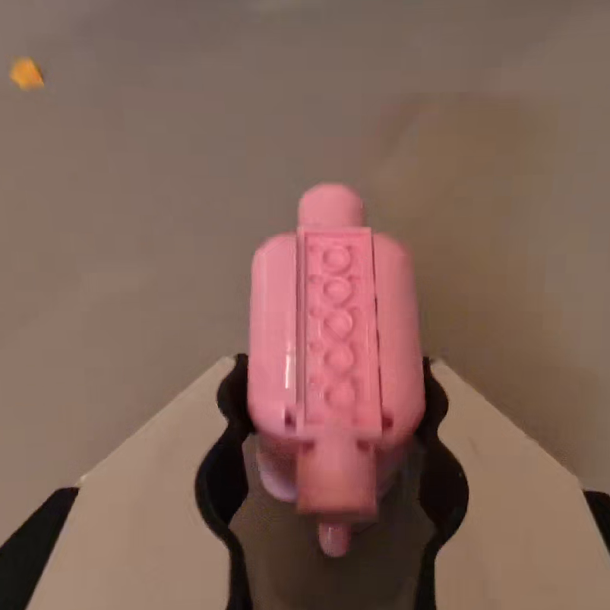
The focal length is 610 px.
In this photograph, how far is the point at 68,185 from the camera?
0.202 meters

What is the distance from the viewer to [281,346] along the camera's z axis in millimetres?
117

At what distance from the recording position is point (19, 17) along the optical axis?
0.236 meters

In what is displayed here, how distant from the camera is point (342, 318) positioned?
120mm

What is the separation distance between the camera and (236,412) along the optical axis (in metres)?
0.116

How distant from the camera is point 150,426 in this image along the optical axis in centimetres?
10.8

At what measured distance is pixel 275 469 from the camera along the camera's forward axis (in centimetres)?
12.9
